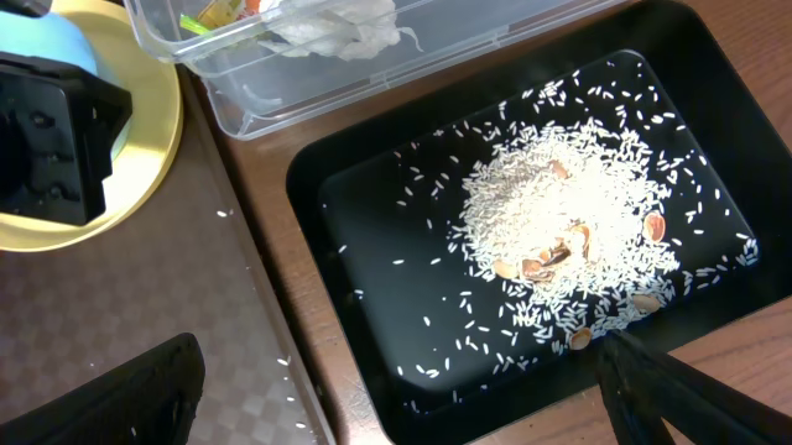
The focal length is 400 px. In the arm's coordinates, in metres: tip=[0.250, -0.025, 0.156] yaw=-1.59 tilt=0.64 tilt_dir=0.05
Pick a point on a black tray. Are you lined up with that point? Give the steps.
Black tray: at (348, 179)
Spot straight below the gripper: (407, 329)
Error right in the picture ≈ -0.040 m
Error up in the picture ≈ 0.098 m
Picture right, in the arm's axes = (cos(yaw), sin(yaw)) = (cos(-1.59), sin(-1.59)) = (-0.019, -1.000)
Picture up, in the arm's axes = (-sin(yaw), cos(yaw)) = (1.000, -0.019)
Move = error right × picture right + error up × picture up = -0.040 × (-0.019, -1.000) + 0.098 × (1.000, -0.019) = (0.099, 0.038) m
Goal = tip + move = (0.250, -0.025) + (0.099, 0.038) = (0.349, 0.013) m
Distance to move = √(0.099² + 0.038²) = 0.106 m
Lined up (within 0.02 m)? 0.106 ≥ 0.02, so no
